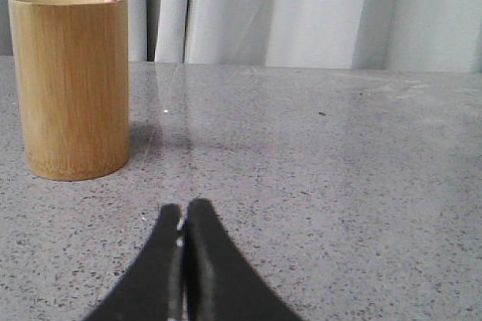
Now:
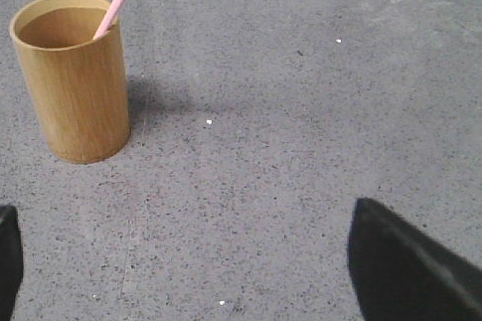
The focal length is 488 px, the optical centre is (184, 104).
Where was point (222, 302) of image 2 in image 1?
hidden
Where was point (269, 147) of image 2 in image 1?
[296, 177]
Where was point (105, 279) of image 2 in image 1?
[76, 284]
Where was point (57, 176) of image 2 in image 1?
[32, 189]
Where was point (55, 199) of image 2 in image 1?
[25, 207]
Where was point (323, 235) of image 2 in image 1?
[377, 254]
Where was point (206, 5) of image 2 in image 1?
[218, 82]
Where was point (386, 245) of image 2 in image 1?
on the gripper
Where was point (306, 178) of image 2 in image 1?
[345, 203]
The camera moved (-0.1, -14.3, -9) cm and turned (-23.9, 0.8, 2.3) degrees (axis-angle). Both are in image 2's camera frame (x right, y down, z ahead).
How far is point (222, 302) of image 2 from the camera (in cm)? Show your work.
Match in image 1: hidden, so can't triangulate
Estimated depth ≈ 34.6 cm
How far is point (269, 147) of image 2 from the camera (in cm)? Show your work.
Match in image 1: (296, 177)
Lens distortion: small
Corrected for the turn = (296, 177) rotated by (23.9, -0.8, -2.3) degrees = (290, -35)
Shift in y = -35 − 147 = -182 px
Pixels from centre = -35 − 104 = -139 px
Depth = (focal length × move down − pixels from centre × move ahead) ÷ shift = (488 × (-14.3) − (-139) × (-9)) ÷ (-182) = (-6978.4 − 1251) ÷ (-182) = -8229.4 ÷ (-182) = 45.2 cm
